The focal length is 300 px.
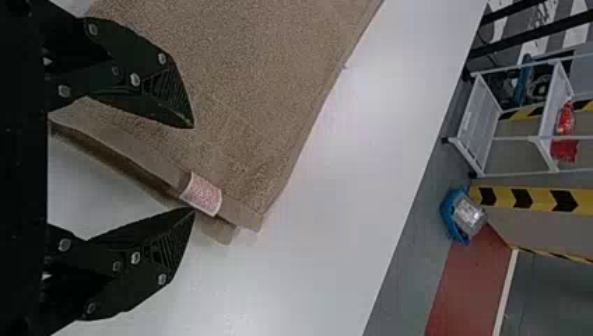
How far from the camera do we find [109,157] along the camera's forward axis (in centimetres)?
18.2

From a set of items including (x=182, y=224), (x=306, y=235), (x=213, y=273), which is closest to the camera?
(x=182, y=224)

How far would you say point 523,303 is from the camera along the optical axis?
252.4 centimetres

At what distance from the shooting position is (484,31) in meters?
2.123

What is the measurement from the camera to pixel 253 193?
24.0 centimetres

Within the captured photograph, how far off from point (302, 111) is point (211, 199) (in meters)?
0.115

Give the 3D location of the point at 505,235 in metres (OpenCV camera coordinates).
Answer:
(1.485, 0.503, 2.185)

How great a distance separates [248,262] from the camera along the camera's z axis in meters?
0.242

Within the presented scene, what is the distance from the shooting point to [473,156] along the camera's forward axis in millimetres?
1914

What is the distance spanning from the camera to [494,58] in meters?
2.250

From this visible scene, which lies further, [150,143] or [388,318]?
[388,318]

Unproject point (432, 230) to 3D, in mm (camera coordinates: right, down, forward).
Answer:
(771, 372, 1768)

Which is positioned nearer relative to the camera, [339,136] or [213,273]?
[213,273]

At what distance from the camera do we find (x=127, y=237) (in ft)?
0.457

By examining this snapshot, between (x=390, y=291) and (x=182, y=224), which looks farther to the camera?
(x=390, y=291)

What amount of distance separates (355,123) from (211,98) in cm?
15.0

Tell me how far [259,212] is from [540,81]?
103.44 inches

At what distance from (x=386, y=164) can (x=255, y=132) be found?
0.162m

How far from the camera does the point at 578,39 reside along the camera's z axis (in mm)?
3396

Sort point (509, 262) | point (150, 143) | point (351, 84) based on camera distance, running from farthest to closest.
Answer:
1. point (509, 262)
2. point (351, 84)
3. point (150, 143)

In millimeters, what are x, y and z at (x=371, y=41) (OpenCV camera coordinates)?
(76, -136, 327)

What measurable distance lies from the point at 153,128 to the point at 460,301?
7.378ft

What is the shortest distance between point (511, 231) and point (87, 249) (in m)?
2.540
